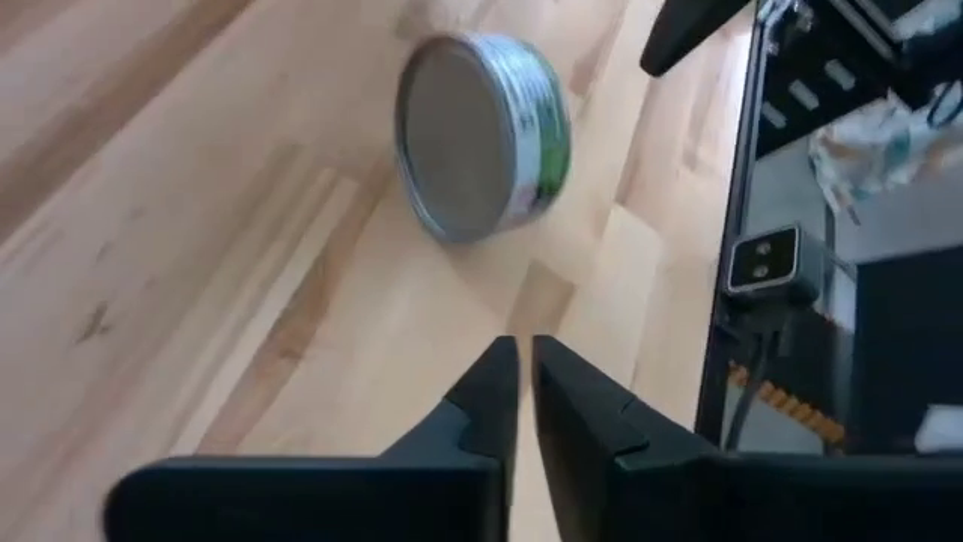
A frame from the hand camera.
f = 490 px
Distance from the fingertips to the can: 10.5 cm.
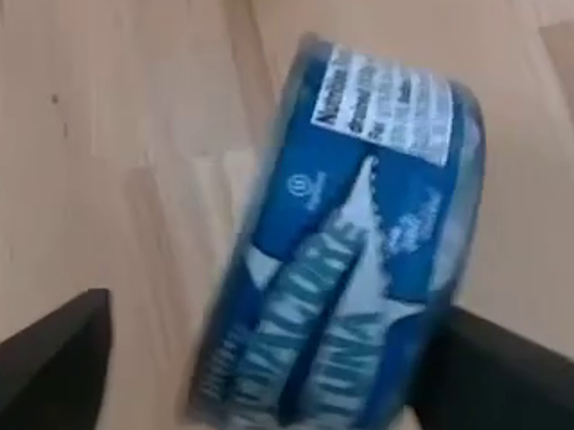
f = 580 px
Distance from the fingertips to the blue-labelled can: 3.5 cm.
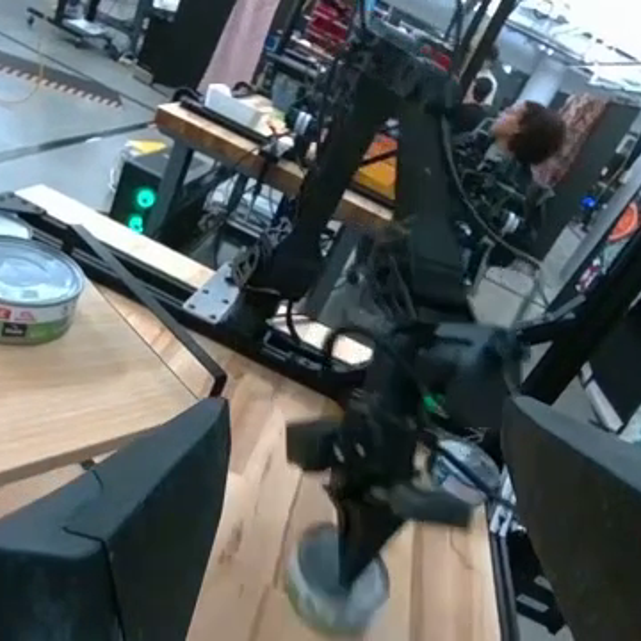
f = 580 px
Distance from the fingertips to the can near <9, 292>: 31.2 cm.
